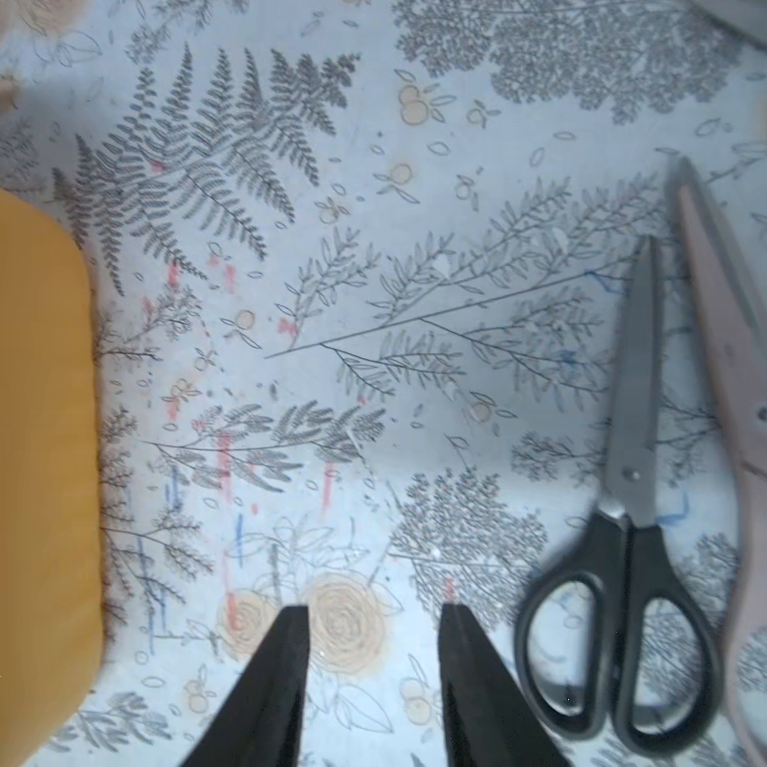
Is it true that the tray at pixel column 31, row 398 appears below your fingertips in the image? No.
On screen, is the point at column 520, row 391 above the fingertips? Yes.
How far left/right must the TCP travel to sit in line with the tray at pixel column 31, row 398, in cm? 12.7 cm to the left, roughly.
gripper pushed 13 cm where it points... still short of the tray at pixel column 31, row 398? no
